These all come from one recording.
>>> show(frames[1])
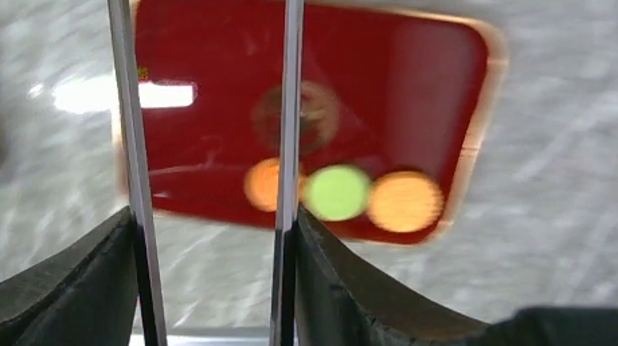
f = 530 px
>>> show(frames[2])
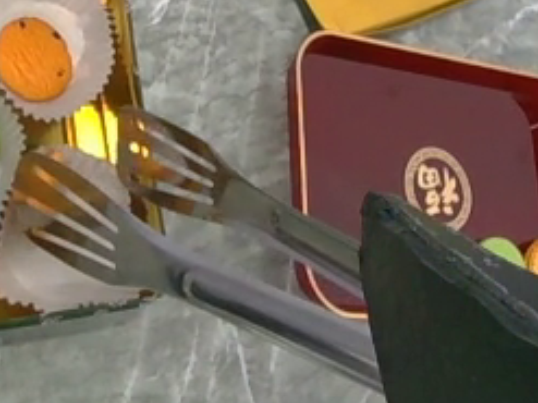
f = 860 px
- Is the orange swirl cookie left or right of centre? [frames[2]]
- Left
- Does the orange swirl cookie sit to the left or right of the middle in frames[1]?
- Right
